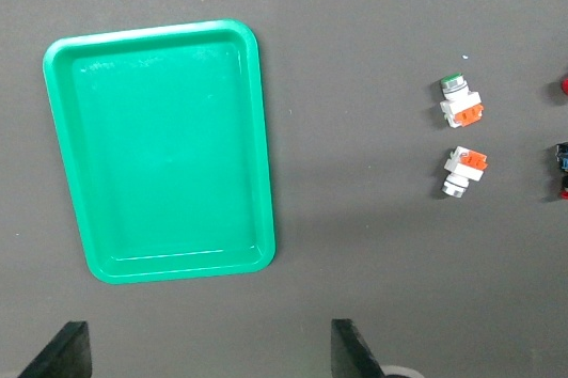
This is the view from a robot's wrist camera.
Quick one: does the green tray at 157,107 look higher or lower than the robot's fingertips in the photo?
Higher.
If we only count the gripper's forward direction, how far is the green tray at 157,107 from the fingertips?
0.39 m.
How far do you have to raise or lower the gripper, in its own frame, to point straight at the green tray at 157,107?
0.14 m up.
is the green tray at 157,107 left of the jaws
Yep.
